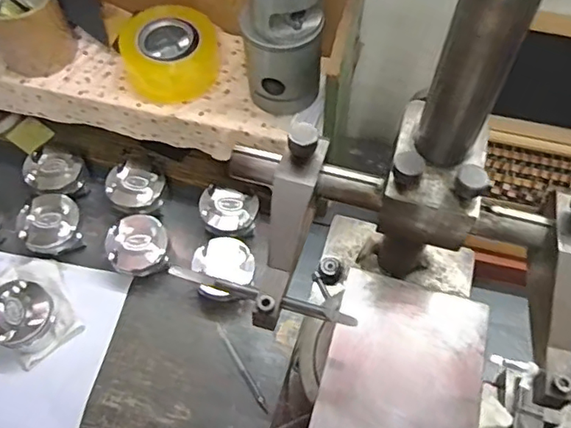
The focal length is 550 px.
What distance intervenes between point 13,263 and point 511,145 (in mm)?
692

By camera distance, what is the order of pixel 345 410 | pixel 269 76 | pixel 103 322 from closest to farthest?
pixel 345 410 < pixel 269 76 < pixel 103 322

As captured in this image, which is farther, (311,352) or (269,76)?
(269,76)

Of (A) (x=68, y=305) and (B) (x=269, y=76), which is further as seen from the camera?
(A) (x=68, y=305)

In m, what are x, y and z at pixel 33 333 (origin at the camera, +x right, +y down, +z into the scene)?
(-0.301, 0.143, 0.657)

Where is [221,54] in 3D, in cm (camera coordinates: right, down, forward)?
(-8.5, -21.4, 73.8)

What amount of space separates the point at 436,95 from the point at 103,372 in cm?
54.1

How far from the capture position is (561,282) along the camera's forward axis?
1.050 feet

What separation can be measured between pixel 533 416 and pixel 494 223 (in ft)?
1.08

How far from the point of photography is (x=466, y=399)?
346 millimetres

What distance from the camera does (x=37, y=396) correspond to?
66.4cm

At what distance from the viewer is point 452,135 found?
0.35m

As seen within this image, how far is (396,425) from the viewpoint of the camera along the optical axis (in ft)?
1.11

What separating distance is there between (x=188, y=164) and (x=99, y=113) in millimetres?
168

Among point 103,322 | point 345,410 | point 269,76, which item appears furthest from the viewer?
point 103,322

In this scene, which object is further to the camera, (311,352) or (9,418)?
(9,418)

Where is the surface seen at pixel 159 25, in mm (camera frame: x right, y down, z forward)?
(-158, -236, 692)

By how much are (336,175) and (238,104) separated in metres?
0.35

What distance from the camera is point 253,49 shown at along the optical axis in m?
0.63

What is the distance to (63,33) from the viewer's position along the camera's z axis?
0.70 meters

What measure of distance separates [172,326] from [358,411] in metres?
0.41

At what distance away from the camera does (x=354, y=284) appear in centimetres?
38.9

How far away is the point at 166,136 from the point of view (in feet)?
2.35
